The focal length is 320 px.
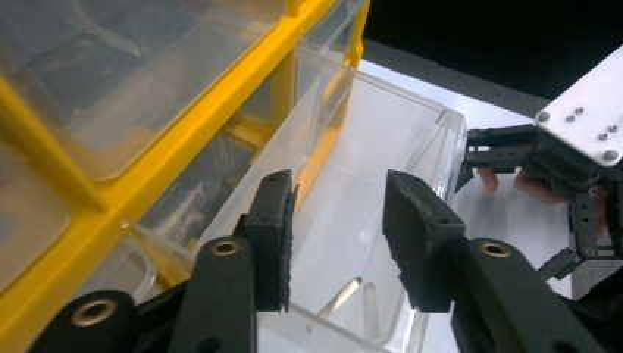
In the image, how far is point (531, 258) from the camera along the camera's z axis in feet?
1.090

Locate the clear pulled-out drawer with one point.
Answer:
(382, 183)

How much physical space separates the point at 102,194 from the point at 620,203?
0.312m

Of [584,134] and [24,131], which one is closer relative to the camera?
[24,131]

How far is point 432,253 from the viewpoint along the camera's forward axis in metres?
0.074

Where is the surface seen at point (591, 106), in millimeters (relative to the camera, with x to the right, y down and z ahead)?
(184, -46, 209)

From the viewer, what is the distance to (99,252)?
9.1 cm

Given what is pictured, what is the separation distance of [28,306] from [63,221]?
0.021 metres

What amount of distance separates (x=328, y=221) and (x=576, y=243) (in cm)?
20.8

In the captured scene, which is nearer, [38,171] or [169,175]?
[38,171]

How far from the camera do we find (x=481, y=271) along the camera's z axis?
0.062m

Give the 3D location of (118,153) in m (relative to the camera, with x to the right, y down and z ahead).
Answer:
(-0.058, -0.007, 0.096)

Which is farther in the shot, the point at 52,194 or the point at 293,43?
the point at 293,43

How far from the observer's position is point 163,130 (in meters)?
0.109

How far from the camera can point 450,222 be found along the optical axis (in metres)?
0.073

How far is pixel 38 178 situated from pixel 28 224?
1.2 cm

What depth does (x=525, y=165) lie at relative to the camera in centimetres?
27.2

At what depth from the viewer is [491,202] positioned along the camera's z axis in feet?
1.206

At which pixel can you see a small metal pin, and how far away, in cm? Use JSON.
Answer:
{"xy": [338, 296], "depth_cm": 29.5}
